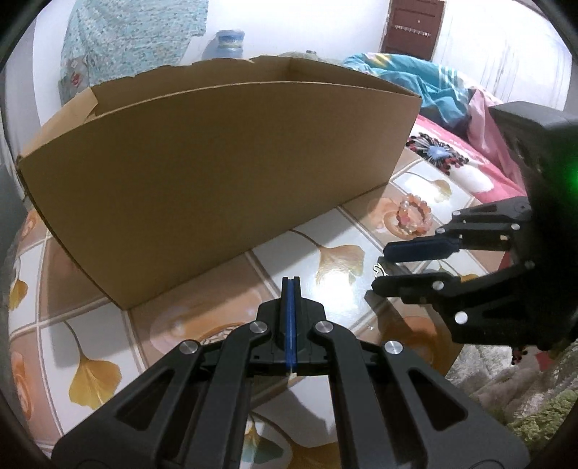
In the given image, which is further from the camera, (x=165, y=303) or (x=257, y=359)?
(x=165, y=303)

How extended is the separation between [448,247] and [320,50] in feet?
8.68

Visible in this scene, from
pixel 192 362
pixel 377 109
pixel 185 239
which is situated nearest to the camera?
pixel 192 362

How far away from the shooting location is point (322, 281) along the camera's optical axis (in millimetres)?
147

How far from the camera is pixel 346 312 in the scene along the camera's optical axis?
0.13 metres

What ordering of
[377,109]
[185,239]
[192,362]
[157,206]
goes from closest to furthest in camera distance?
[192,362], [157,206], [185,239], [377,109]

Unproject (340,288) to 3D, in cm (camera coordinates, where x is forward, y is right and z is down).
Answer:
(14.5, 3.4, 4.0)

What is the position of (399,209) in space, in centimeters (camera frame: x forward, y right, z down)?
(21.1, 11.3, -2.1)

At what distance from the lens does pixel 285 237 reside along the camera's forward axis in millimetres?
169

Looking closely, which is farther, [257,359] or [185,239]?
[185,239]

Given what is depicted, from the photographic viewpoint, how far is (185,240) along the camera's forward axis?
0.11m

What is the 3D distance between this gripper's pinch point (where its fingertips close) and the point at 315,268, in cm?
3.0

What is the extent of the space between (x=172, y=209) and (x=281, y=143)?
0.200 ft

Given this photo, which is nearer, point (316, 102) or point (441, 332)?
point (316, 102)

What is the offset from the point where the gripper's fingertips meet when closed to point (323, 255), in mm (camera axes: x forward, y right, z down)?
(32, 24, -16)

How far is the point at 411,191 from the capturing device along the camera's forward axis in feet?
0.78

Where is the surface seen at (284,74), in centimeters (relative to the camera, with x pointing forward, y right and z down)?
(28.4, -1.1, -24.0)

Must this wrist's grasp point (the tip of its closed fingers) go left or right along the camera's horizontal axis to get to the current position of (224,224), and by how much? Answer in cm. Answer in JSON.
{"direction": "left", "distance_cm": 3.7}

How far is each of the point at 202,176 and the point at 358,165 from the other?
0.13 meters

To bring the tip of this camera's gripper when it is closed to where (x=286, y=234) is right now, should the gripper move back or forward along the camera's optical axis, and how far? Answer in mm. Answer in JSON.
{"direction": "forward", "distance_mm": 41}

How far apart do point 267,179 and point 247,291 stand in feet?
0.23

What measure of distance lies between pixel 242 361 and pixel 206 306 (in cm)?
7.3

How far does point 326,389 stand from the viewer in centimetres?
9.7

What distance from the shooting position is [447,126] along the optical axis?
1.608 feet

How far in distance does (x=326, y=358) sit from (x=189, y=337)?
3.29 inches

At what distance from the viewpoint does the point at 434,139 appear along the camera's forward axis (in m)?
0.33

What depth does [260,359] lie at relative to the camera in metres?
0.07
